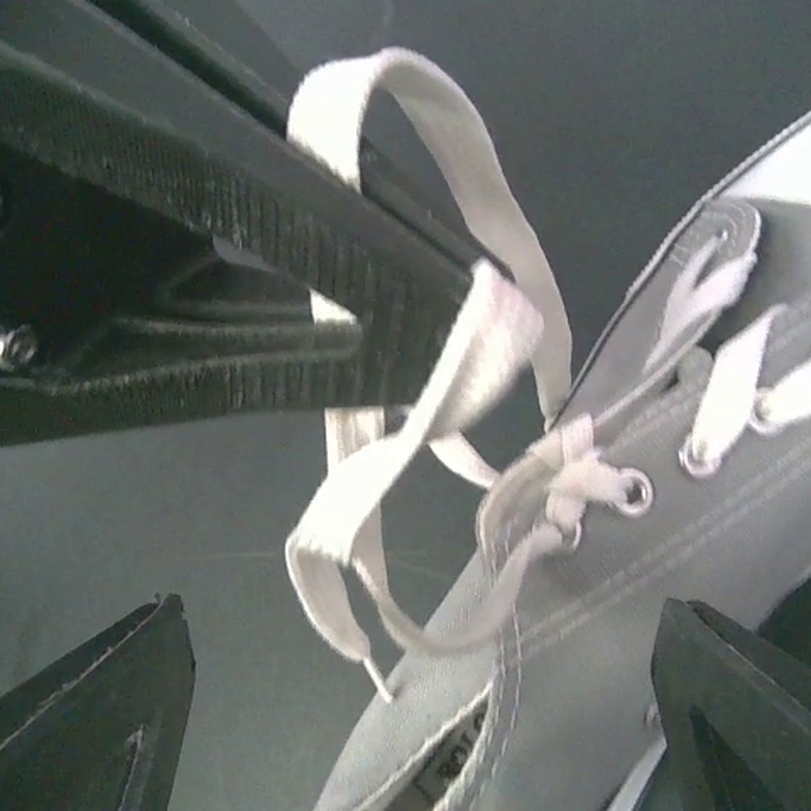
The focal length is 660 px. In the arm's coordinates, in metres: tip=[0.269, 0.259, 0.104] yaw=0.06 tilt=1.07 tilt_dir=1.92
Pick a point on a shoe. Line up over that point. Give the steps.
Shoe: at (751, 421)
Spot straight below the gripper: (516, 677)
Offset right in the picture ≈ 0.051 m
Offset up in the picture ≈ 0.044 m
Picture right, in the arm's axes = (cos(yaw), sin(yaw)) = (cos(0.06), sin(0.06)) = (0.998, 0.060)
Picture up, in the arm's axes = (-sin(yaw), cos(yaw)) = (-0.060, 0.998)
Move = offset right × picture right + offset up × picture up = 0.051 × (0.998, 0.060) + 0.044 × (-0.060, 0.998) = (0.048, 0.047) m
Target = tip + move = (0.269, 0.259) + (0.048, 0.047) = (0.317, 0.306) m
Length of the move = √(0.048² + 0.047²) = 0.067 m
Lined up already (within 0.02 m)? 0.067 ≥ 0.02, so no
